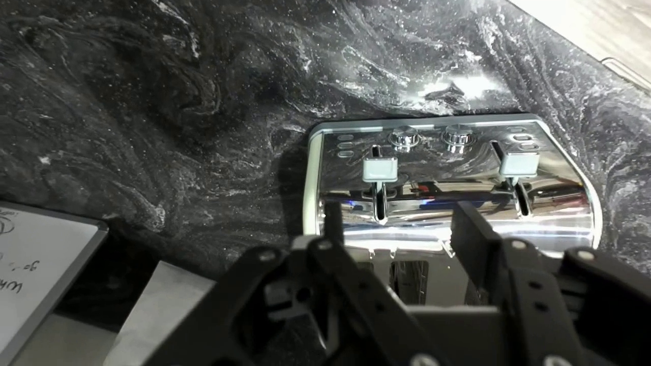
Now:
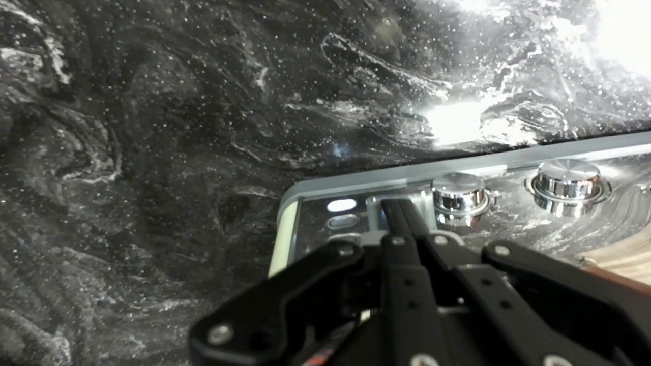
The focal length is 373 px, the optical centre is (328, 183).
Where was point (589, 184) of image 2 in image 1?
[466, 137]
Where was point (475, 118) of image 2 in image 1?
[421, 98]
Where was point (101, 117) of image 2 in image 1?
[213, 78]
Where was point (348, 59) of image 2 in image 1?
[355, 60]
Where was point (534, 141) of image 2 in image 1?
[451, 114]
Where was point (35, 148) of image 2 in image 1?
[171, 91]
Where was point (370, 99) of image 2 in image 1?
[365, 83]
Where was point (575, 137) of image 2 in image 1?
[474, 113]
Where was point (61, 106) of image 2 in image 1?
[191, 69]
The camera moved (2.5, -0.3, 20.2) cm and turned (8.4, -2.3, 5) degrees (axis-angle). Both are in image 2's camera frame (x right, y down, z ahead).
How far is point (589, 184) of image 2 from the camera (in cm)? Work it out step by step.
Match in image 1: (466, 137)
Lens distortion: small
Corrected for the turn = (466, 137) rotated by (-8.4, 2.3, -5) degrees = (480, 179)
Shift in x = 480 - 589 = -109 px
Pixels from centre = 480 - 328 = 152 px
Depth = (focal length * move right - pixels from centre * move ahead) / shift = (373 * 2.5 - 152 * 20.2) / (-109) = (932.5 - 3070.4) / (-109) = -2137.9 / (-109) = 19.6 cm
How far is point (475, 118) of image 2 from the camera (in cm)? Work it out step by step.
Match in image 1: (421, 98)
Lens distortion: small
Corrected for the turn = (421, 98) rotated by (-8.4, 2.3, -5) degrees = (429, 145)
Shift in x = 429 - 475 = -46 px
Pixels from centre = 429 - 328 = 101 px
Depth = (focal length * move right - pixels from centre * move ahead) / shift = (373 * 2.5 - 101 * 20.2) / (-46) = (932.5 - 2040.2) / (-46) = -1107.7 / (-46) = 24.1 cm
